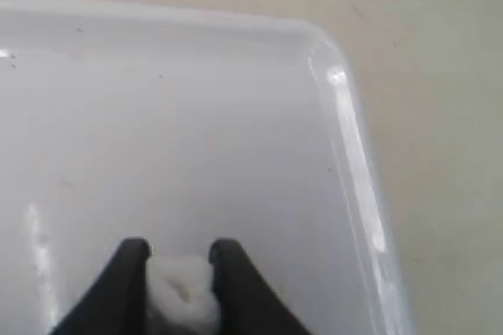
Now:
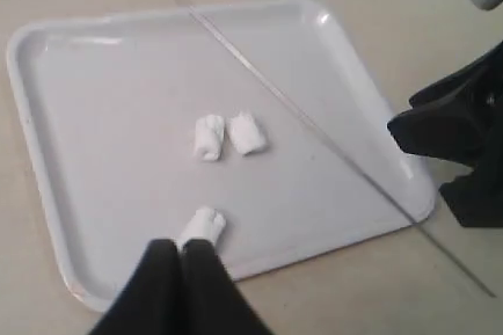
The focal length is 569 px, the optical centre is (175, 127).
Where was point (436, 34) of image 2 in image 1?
[457, 110]
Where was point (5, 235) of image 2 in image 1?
out of view
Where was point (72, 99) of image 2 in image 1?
out of view
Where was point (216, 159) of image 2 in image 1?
out of view
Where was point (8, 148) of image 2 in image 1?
out of view
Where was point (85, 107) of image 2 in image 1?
out of view
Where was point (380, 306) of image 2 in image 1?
out of view
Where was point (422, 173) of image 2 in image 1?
out of view
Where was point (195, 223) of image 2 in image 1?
out of view
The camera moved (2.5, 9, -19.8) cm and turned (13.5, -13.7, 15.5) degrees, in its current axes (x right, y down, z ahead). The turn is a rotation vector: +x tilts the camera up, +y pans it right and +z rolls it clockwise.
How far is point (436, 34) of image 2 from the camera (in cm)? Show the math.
Same point in image 1: (457, 110)
Lens distortion: small
Without the rotation = (457, 110) rotated by (-13.5, 13.7, -15.5) degrees = (655, 144)
Shift in x = 655 - 436 = 219 px
Pixels from centre = 655 - 175 = 480 px
Depth = (focal length * move right - pixels from centre * move ahead) / shift = (569 * 2.5 - 480 * (-19.8)) / 219 = (1422.5 - (-9504)) / 219 = 10926.5 / 219 = 49.9 cm
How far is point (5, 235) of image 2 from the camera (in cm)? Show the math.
Same point in image 1: out of view, so can't triangulate
Depth ~ 30.7 cm
